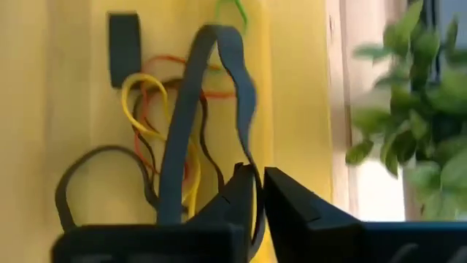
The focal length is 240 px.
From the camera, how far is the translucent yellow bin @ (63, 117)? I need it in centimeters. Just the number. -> 15.9
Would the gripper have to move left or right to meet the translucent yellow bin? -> left
